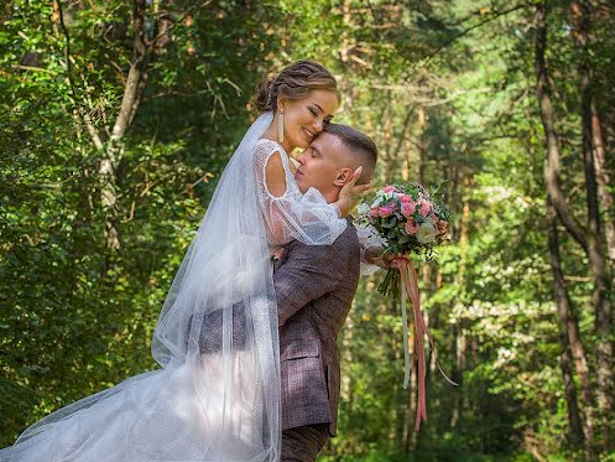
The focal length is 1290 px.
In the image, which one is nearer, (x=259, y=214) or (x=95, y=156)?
(x=259, y=214)

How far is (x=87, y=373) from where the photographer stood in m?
10.5

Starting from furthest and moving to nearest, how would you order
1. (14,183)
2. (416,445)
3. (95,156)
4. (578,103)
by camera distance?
(416,445)
(578,103)
(95,156)
(14,183)

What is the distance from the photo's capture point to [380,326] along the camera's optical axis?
4454 cm

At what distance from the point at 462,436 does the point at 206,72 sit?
35031 mm

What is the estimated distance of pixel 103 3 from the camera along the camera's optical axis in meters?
16.4

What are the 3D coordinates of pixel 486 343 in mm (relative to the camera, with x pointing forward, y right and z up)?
(36586, 5075, -3187)

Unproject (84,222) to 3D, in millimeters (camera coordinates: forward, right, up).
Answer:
(10503, -1817, 71)

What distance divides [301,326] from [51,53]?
10042mm

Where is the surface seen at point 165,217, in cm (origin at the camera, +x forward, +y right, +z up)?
(1377, -152, 15)

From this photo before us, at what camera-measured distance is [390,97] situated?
37.7 m

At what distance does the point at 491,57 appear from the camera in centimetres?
3457

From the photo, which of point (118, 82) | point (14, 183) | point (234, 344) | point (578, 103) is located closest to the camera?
point (234, 344)

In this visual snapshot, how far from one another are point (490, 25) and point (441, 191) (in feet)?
92.7

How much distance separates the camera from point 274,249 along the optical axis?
17.4 ft

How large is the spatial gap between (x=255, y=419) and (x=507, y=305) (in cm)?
2973

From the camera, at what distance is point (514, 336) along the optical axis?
34.3 m

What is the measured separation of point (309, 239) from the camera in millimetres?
5075

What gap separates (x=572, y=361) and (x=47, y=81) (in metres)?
19.4

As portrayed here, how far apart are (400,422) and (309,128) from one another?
3915 cm

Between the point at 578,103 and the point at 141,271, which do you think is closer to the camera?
the point at 141,271

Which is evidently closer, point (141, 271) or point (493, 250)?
point (141, 271)

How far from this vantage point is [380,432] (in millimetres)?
41805
